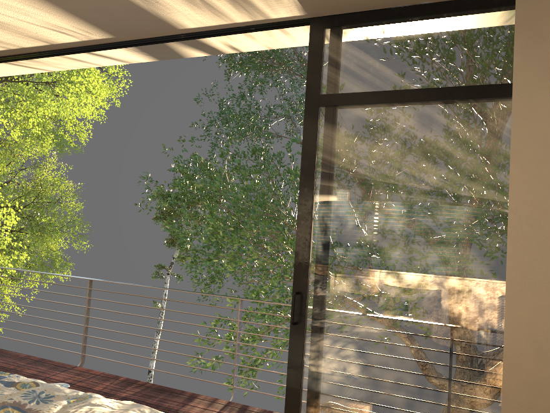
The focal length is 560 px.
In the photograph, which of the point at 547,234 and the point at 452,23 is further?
the point at 452,23

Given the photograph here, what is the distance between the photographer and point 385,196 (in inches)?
109

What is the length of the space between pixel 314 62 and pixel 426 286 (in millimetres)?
1319

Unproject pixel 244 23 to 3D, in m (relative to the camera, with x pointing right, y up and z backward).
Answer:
(-0.17, 1.04, -3.23)

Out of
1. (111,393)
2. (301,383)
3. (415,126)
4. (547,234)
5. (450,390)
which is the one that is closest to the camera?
(547,234)

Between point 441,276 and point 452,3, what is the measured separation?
1.32 m

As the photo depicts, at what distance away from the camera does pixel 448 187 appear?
8.50ft

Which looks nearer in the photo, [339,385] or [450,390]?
[450,390]

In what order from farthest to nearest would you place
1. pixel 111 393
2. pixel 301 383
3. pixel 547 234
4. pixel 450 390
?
pixel 111 393 → pixel 301 383 → pixel 450 390 → pixel 547 234

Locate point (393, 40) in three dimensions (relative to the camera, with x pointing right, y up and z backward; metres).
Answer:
(0.60, 0.84, -2.79)

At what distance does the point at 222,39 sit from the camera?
370 centimetres

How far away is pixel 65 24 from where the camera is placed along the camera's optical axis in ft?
10.9

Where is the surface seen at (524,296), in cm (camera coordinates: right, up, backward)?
(107, -39, -235)

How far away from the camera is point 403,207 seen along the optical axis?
2701mm

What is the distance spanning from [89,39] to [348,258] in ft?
7.43

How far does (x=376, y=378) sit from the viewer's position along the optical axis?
2.72 m

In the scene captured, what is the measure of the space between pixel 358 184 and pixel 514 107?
838mm

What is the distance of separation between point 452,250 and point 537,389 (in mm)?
682

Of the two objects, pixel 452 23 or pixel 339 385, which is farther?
pixel 339 385

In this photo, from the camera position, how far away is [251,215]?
8.59 meters

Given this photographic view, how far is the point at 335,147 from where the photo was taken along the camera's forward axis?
292cm

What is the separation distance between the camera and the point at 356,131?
2.86m

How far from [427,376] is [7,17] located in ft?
9.42
